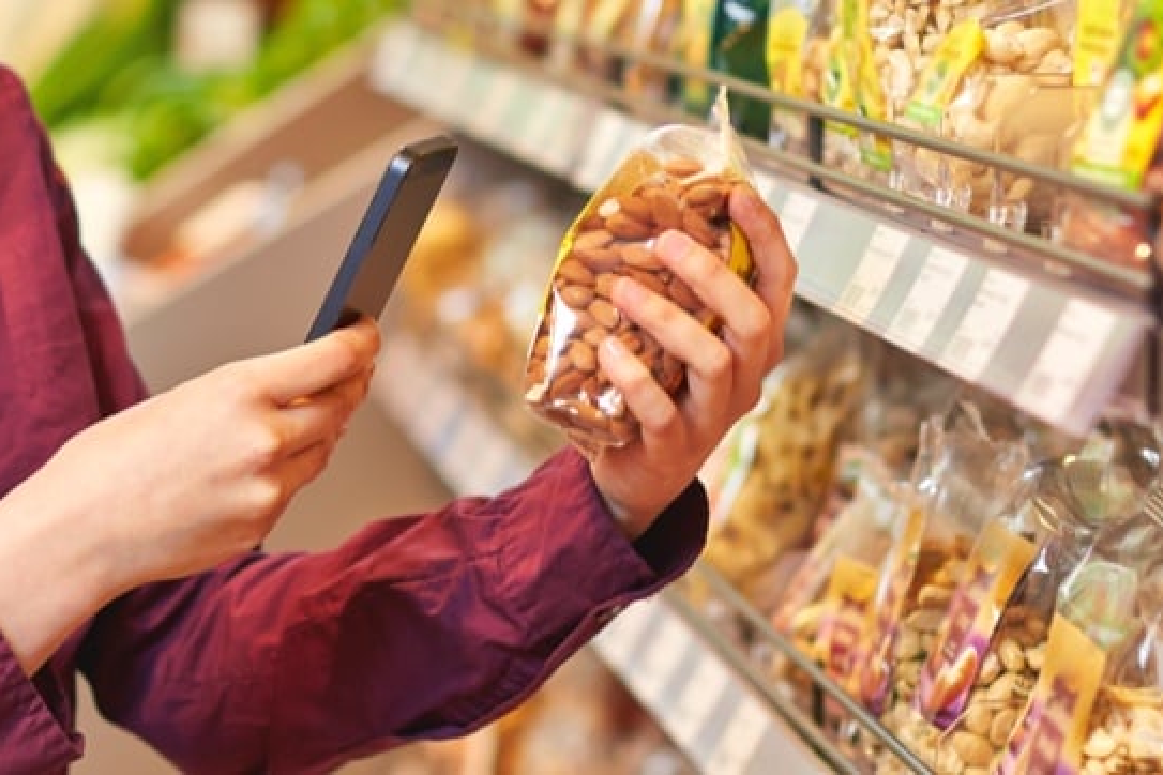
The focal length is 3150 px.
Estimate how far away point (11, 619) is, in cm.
135.4
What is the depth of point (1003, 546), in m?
1.474
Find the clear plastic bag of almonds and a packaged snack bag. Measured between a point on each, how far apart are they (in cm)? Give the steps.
Clear plastic bag of almonds: pixel (626, 251), depth ≈ 133.4 cm
Packaged snack bag: pixel (947, 561), depth ≈ 156.8 cm
Difference in the image plane ≈ 20.9 cm
Depth difference = 156.8 - 133.4 = 23.4 cm
Straight-line distance = √(difference in the image plane² + depth difference²) = √(20.9² + 23.4²) = 31.4 cm
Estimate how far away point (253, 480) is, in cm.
130.1
